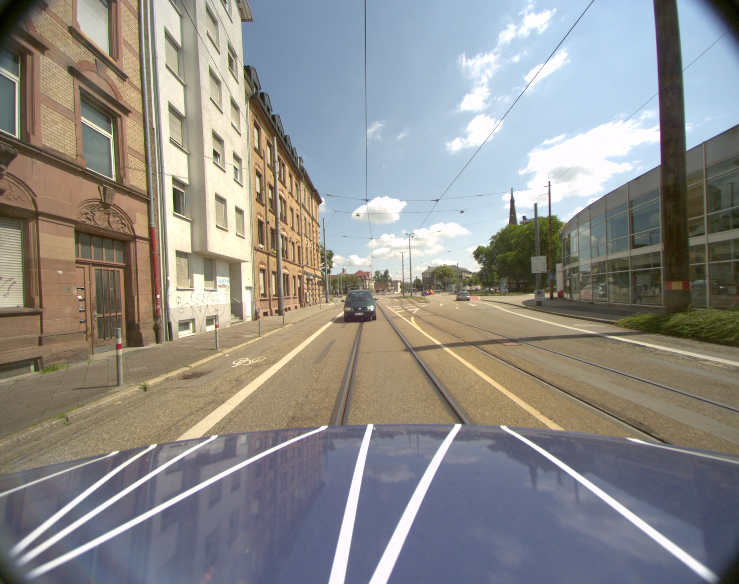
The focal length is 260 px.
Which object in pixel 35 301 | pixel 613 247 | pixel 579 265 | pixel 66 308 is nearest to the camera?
pixel 35 301

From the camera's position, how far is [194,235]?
34.6 feet

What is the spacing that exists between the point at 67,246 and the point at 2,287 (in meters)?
1.40

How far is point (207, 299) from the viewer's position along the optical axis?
11.5m

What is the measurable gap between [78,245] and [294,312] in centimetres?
1629

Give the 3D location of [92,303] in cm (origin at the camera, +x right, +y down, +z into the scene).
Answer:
(-758, 24, 706)

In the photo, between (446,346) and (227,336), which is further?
(227,336)

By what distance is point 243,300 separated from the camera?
14.7 m

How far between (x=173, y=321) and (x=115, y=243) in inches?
122

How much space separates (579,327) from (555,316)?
439cm

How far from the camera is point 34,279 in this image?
5.63 metres

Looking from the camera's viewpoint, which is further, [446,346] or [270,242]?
[270,242]

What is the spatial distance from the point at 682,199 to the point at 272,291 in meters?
25.3

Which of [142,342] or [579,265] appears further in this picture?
[579,265]

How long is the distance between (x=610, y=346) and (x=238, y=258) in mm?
14769

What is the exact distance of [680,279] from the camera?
29869mm

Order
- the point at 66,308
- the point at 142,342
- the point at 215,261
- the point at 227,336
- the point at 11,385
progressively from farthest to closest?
the point at 215,261 > the point at 227,336 > the point at 142,342 > the point at 66,308 > the point at 11,385

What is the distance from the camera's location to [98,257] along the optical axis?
7.22 m

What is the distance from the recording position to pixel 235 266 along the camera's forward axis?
14604mm

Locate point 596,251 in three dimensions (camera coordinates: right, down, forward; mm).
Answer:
(16068, -3064, 18521)

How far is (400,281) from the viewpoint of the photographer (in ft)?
246

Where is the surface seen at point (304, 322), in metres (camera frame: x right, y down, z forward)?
(-4.06, 1.71, 15.85)

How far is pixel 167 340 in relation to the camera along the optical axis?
9.00 meters
